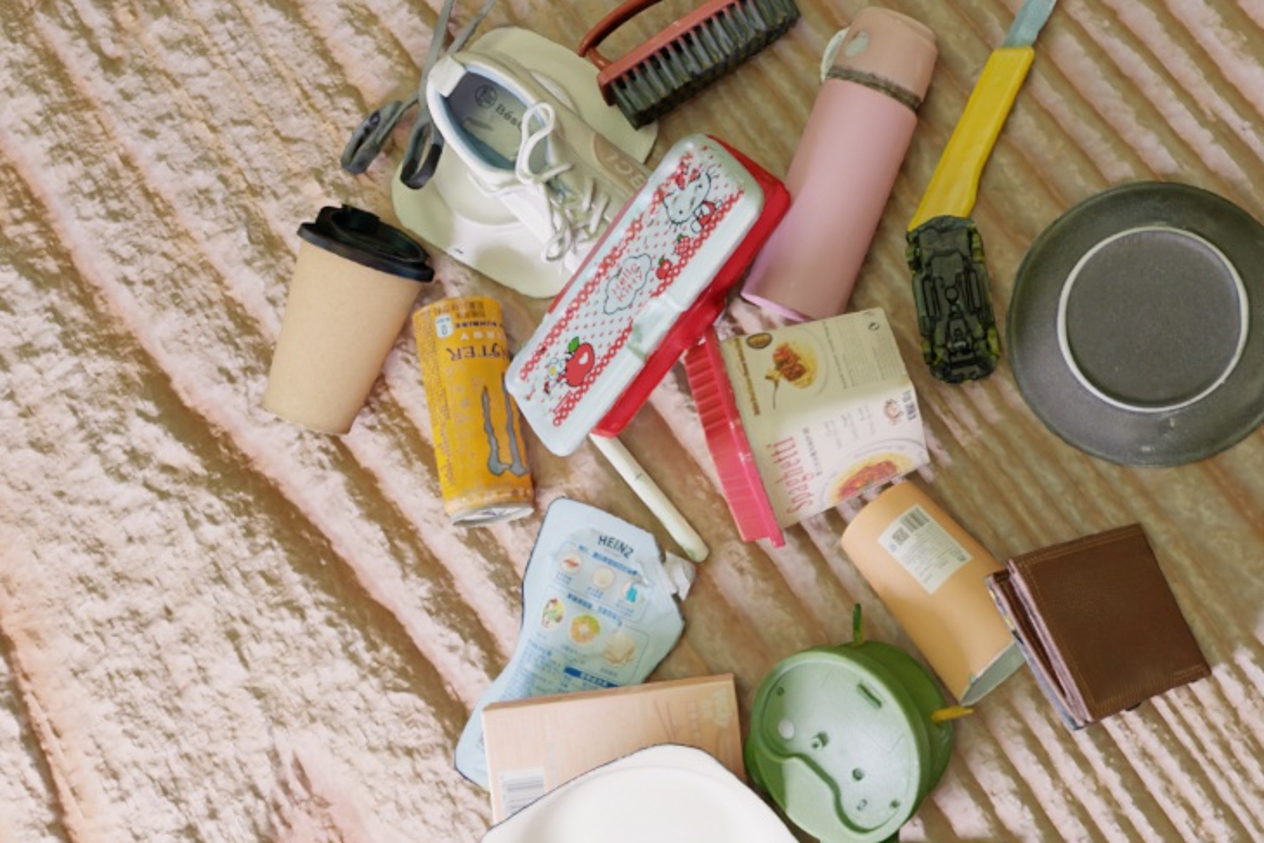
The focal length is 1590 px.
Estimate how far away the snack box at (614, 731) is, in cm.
98.1
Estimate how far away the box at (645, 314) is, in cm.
94.3
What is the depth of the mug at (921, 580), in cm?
94.8
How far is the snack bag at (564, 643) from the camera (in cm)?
101.6
